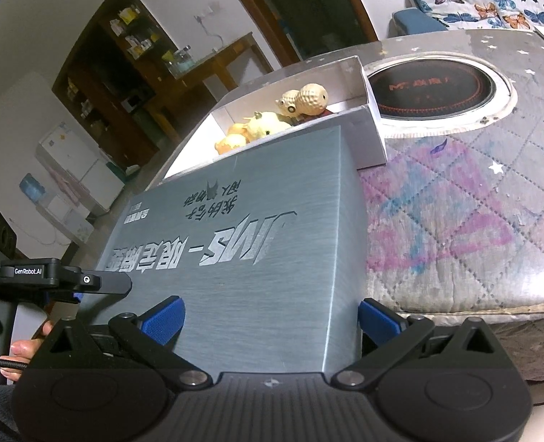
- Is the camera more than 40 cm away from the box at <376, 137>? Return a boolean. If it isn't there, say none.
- false
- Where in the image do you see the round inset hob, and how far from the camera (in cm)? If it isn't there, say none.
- <433, 87>, 30.7 cm
